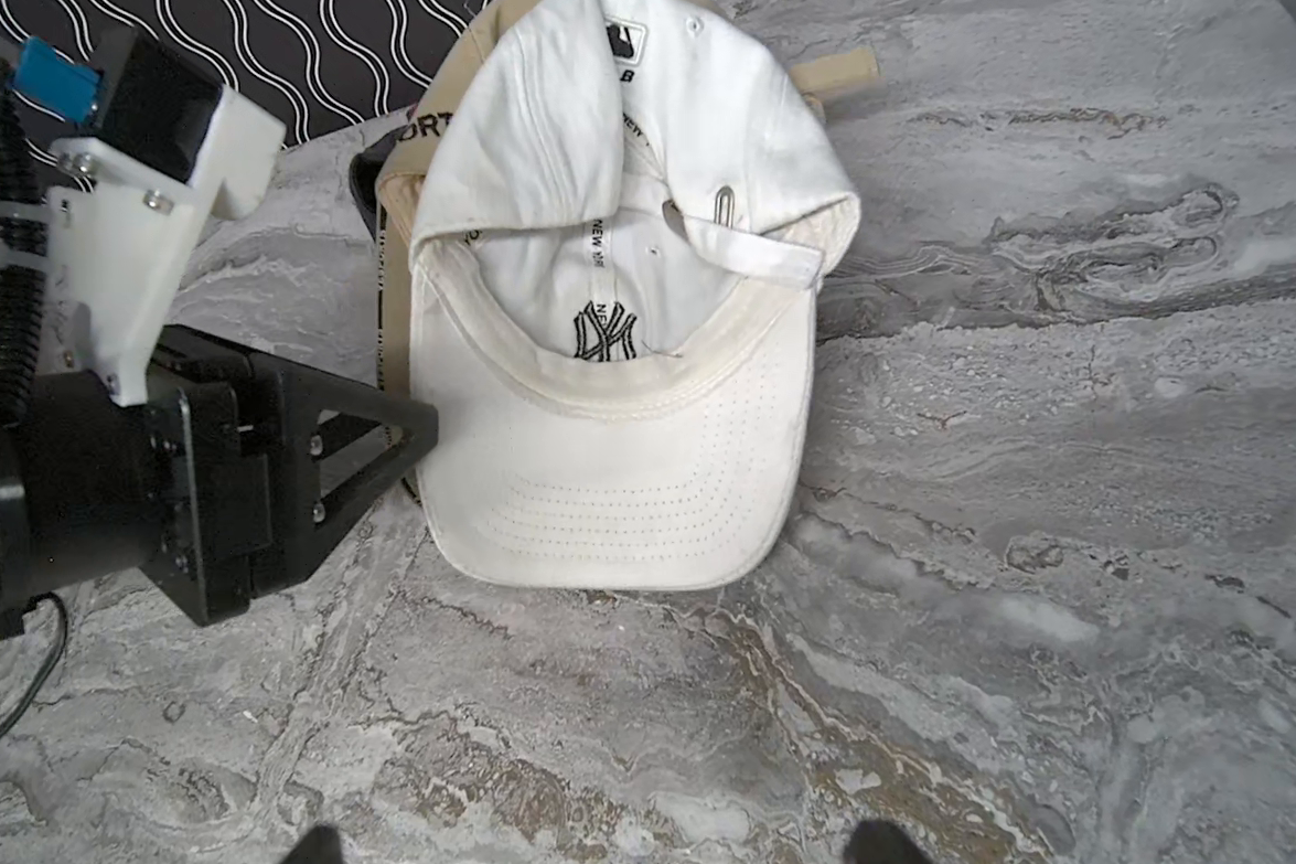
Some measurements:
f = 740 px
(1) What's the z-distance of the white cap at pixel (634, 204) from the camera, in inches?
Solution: 14.0 inches
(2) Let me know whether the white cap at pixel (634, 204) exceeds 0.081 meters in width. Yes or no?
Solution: yes
